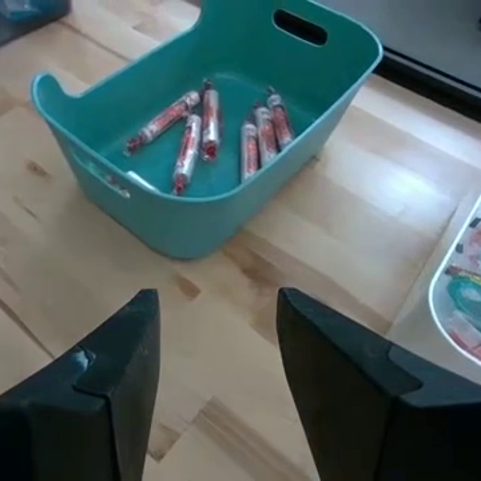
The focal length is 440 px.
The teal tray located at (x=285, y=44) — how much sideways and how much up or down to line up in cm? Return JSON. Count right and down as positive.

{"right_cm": 6.2, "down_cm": -7.6}

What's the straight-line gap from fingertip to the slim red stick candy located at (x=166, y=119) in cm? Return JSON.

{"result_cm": 24.7}

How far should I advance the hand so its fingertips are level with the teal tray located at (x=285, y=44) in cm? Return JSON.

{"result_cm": 26.8}

